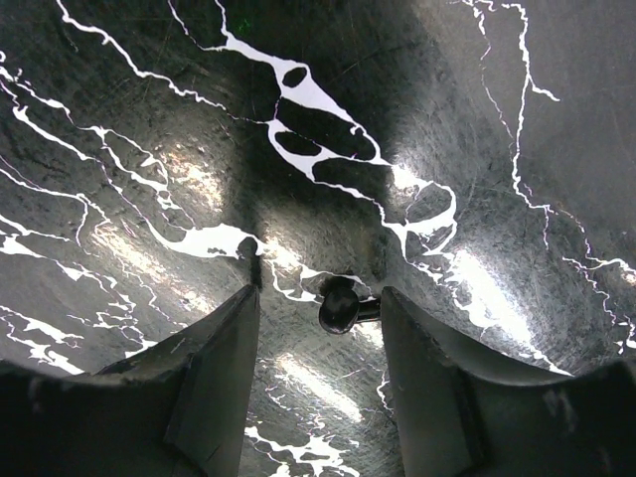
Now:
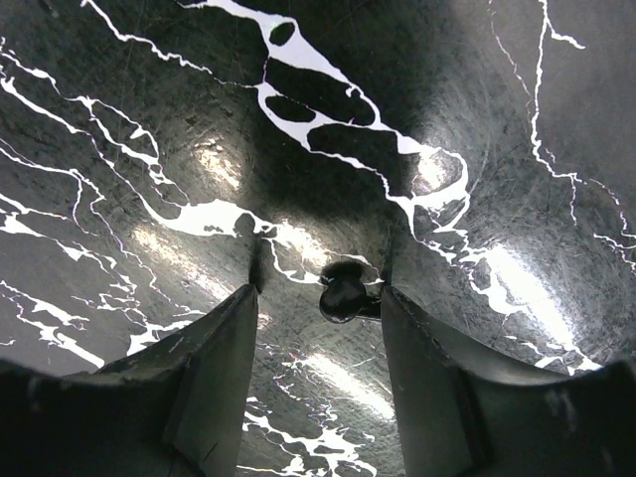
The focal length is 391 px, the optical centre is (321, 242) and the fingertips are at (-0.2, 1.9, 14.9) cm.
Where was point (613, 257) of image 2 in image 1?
[578, 277]
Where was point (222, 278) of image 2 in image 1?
[222, 296]
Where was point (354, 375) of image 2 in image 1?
[343, 385]
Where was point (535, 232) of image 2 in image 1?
[512, 255]
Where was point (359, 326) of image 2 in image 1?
[350, 340]
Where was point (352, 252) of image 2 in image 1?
[347, 273]
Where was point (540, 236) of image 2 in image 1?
[516, 258]
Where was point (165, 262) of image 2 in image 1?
[166, 282]
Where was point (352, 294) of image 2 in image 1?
[350, 302]
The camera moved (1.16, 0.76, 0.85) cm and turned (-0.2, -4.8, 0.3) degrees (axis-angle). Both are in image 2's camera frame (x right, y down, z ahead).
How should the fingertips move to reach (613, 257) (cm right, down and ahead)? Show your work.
Same point in image 1: (578, 277)
Lens distortion: small
Without the rotation = (578, 277) rotated by (0.2, 4.8, -0.3) degrees = (628, 276)
Shift in y = 276 - 257 = 19 px
Pixels from centre = 276 - 242 = 34 px
Depth = (focal length × move down - pixels from centre × move ahead) / shift = (391 × 0.76 - 34 × 0.85) / 19 = (297.16 - 28.9) / 19 = 268.26 / 19 = 14.1 cm
Right of the camera ≈ 10.7 cm
Down from the camera ≈ 0.6 cm
From the fingertips = (right, down, depth) - fingertips = (10.7, 0.6, 14.1) - (-0.2, 1.9, 14.9) = (10.9, -1.3, -0.8) cm
Between the fingers? no
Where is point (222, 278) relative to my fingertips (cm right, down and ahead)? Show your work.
Same point in image 1: (222, 296)
Lens distortion: small
Without the rotation = (222, 296) rotated by (0.2, 4.8, -0.3) degrees = (257, 294)
Shift in x = 257 - 222 = 35 px
Pixels from centre = 257 - 321 = -64 px
Depth = (focal length × move right - pixels from centre × move ahead) / shift = (391 × 1.16 - (-64) × 0.85) / 35 = (453.56 - (-54.4)) / 35 = 507.96 / 35 = 14.5 cm
Right of the camera = (x - centre x) × depth / focal length = (222 - 321) × 14.5 / 391 = -3.7 cm
Down from the camera = (y - centre y) × depth / focal length = (278 - 242) × 14.5 / 391 = 1.3 cm
From the fingertips = (right, down, depth) - fingertips = (-3.7, 1.3, 14.5) - (-0.2, 1.9, 14.9) = (-3.5, -0.6, -0.4) cm
Between the fingers? maybe
